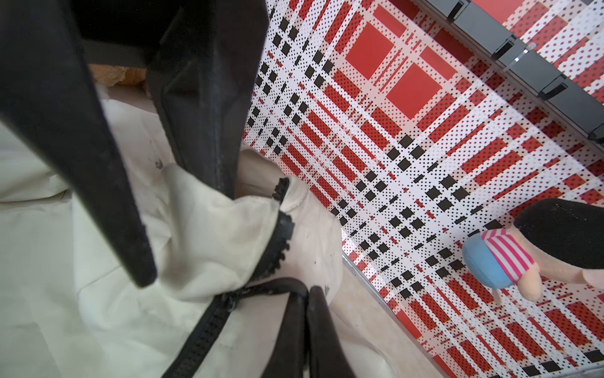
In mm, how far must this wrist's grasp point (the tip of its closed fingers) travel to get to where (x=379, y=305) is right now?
536

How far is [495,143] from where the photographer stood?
0.371 metres

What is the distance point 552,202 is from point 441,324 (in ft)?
1.059

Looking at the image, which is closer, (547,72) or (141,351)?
(141,351)

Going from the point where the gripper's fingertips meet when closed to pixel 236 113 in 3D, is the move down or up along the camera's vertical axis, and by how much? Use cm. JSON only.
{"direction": "up", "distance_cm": 7.5}

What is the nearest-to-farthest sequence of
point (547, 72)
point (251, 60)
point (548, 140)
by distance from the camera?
1. point (251, 60)
2. point (547, 72)
3. point (548, 140)

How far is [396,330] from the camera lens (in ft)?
1.669

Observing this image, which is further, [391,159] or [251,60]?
[391,159]

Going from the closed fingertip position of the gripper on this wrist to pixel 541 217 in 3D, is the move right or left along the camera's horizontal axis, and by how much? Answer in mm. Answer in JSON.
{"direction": "right", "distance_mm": 354}

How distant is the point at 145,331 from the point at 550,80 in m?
0.501

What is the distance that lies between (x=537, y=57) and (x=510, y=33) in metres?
0.048

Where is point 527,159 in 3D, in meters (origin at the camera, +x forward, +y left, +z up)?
(0.356, -0.380, 0.042)

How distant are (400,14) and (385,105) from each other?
0.144m

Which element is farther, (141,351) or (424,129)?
(424,129)

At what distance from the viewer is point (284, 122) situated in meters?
0.555

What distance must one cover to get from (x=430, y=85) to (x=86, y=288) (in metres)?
0.497

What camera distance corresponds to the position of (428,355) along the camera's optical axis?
499mm

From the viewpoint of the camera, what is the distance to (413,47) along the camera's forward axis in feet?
1.279

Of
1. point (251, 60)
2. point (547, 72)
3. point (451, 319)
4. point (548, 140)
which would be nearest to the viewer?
point (251, 60)

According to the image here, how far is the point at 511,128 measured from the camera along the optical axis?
0.355 metres

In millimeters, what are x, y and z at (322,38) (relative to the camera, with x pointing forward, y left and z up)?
(458, -44, 298)

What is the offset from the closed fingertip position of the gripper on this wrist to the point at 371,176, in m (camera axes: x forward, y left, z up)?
(0.394, -0.158, 0.071)

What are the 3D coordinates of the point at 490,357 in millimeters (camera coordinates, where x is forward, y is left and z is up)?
(445, -397, -337)

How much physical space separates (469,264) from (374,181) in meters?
0.220

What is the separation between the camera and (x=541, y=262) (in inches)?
11.63

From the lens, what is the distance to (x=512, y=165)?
367 millimetres

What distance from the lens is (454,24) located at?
32.1 centimetres
